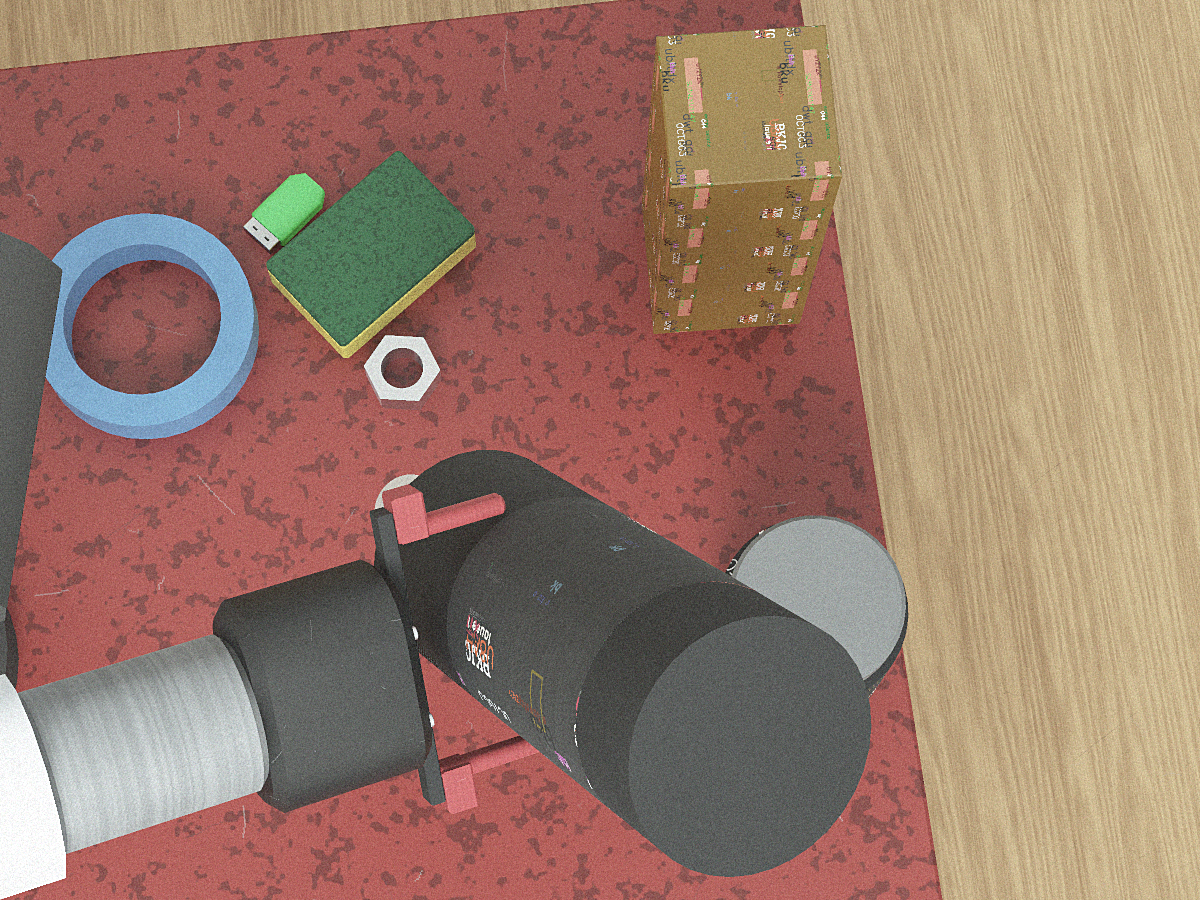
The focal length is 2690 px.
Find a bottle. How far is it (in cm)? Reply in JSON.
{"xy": [638, 667], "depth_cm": 85.2}
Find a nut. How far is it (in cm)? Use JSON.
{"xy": [397, 351], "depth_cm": 130.4}
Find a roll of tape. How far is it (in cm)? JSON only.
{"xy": [206, 382], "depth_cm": 128.6}
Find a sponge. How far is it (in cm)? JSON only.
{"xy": [372, 254], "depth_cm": 130.1}
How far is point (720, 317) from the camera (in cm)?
130.2
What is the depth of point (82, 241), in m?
1.303
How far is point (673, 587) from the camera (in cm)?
88.2
